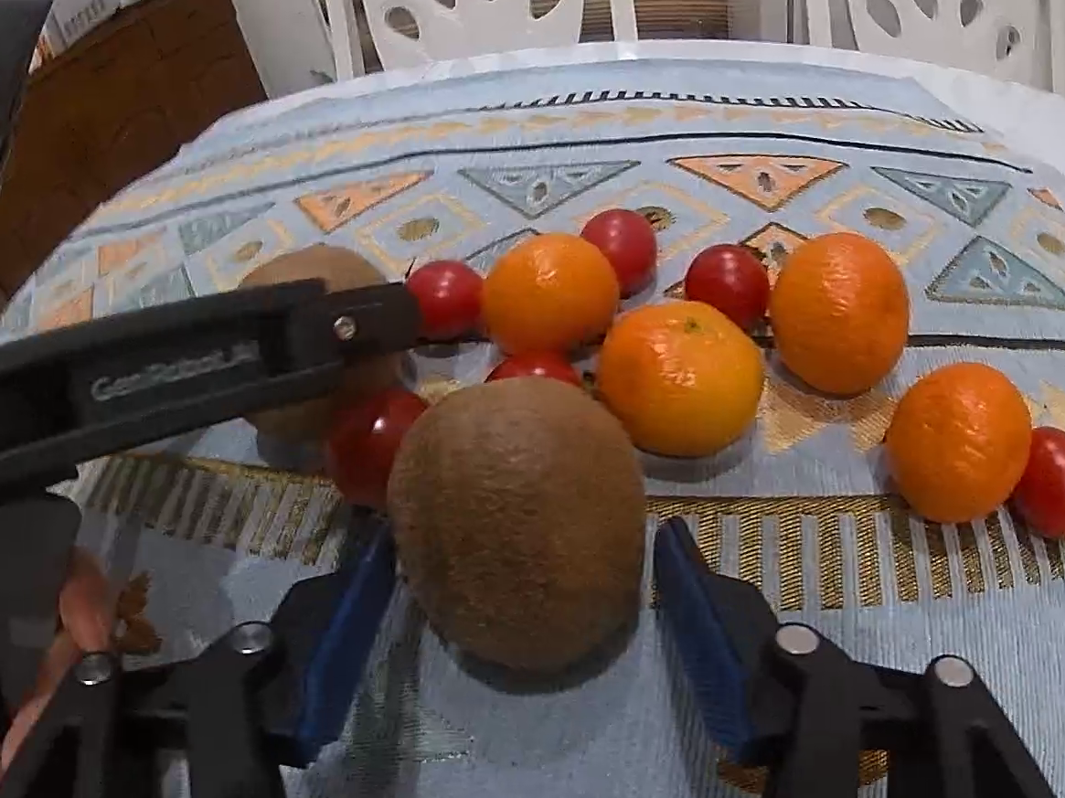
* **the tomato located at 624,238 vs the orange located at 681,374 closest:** orange
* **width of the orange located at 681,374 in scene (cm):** 4
